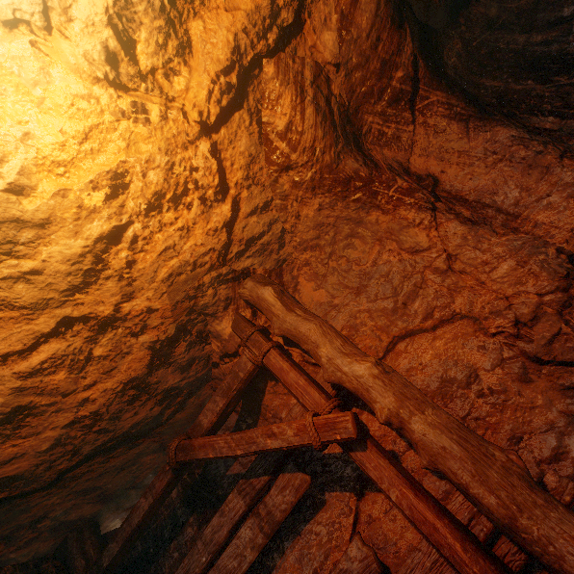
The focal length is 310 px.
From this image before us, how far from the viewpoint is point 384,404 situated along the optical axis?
2.14 m

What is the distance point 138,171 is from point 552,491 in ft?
10.8

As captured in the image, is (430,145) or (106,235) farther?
(430,145)

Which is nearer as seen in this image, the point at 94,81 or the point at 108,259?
the point at 94,81

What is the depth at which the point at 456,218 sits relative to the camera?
2799 mm

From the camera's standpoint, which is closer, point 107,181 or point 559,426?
point 107,181

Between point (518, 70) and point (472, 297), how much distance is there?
265cm

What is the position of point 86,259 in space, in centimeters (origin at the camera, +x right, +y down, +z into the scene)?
(-143, -19, 220)

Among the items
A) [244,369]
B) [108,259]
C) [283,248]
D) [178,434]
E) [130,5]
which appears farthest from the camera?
[178,434]

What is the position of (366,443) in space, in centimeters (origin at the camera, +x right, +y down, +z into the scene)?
(57, 113, 221)

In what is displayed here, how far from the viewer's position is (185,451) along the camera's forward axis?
2841 mm

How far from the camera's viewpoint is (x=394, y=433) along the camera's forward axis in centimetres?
272

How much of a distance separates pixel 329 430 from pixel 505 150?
294 centimetres

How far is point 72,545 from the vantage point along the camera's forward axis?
3.29 metres

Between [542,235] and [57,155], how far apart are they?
3.56 m

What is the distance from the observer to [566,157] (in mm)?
2684

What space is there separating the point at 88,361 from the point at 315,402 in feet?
6.35

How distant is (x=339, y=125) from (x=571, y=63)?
8.13 ft

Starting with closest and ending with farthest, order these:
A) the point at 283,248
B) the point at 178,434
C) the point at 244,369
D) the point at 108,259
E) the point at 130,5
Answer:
the point at 130,5 → the point at 108,259 → the point at 244,369 → the point at 283,248 → the point at 178,434

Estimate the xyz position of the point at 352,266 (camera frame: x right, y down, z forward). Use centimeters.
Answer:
(73, -23, 343)

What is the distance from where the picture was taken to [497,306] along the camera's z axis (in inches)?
103

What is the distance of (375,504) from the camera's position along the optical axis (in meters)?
2.54

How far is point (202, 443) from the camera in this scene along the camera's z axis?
9.09ft
